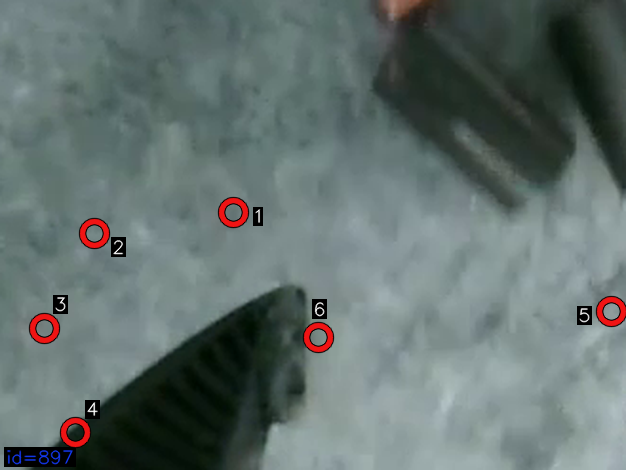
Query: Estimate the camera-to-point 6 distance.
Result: 157 millimetres
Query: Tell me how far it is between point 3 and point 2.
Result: 18 millimetres
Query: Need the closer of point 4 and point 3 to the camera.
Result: point 4
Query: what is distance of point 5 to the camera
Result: 161 millimetres
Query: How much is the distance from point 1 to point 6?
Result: 27 millimetres
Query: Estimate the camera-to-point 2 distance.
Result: 153 millimetres
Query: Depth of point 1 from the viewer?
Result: 155 millimetres
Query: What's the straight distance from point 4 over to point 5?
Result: 105 millimetres
